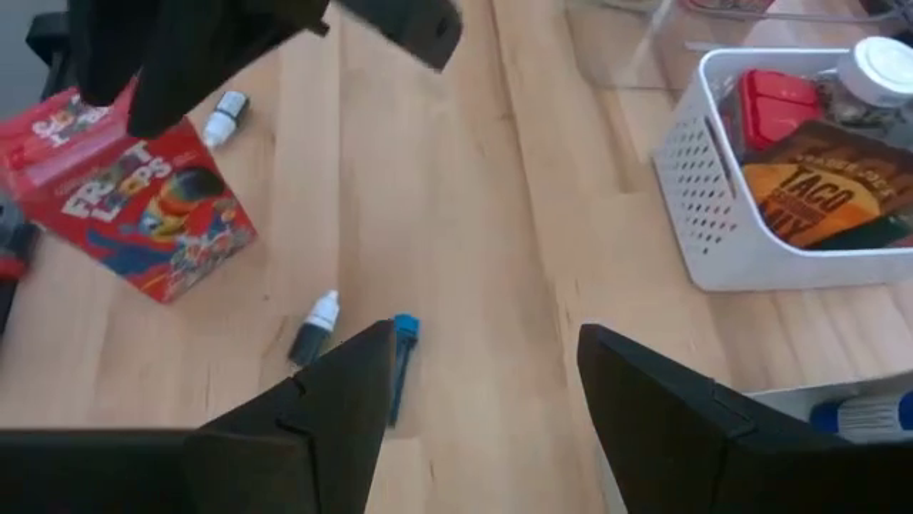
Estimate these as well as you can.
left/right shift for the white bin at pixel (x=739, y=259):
15.8 centimeters to the right
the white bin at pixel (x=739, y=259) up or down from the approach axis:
down
